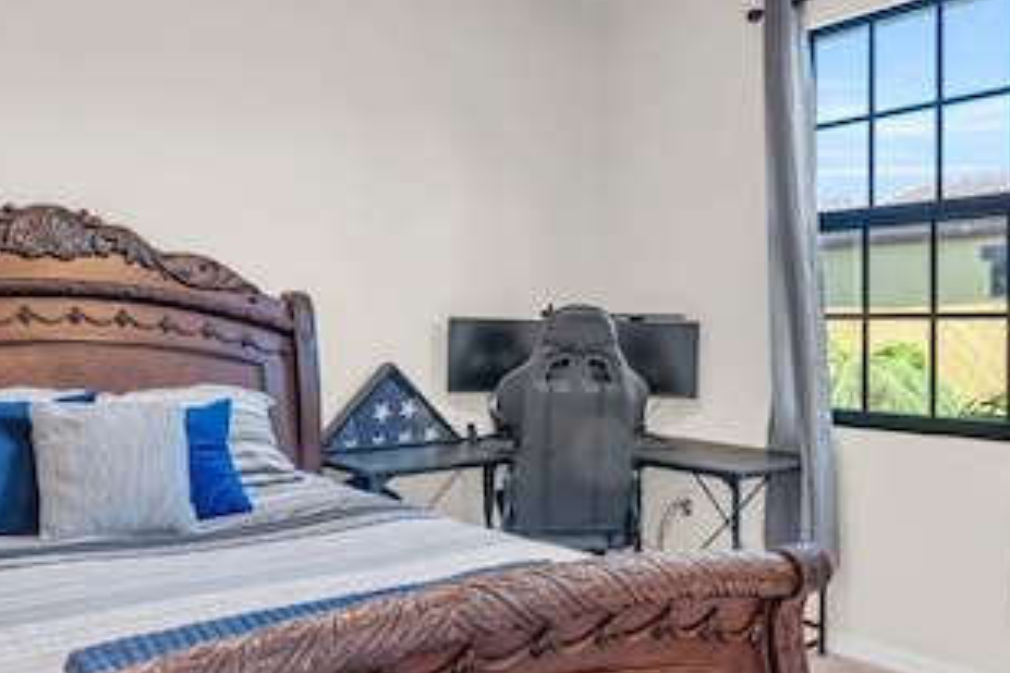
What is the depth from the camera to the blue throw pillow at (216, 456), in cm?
266.2
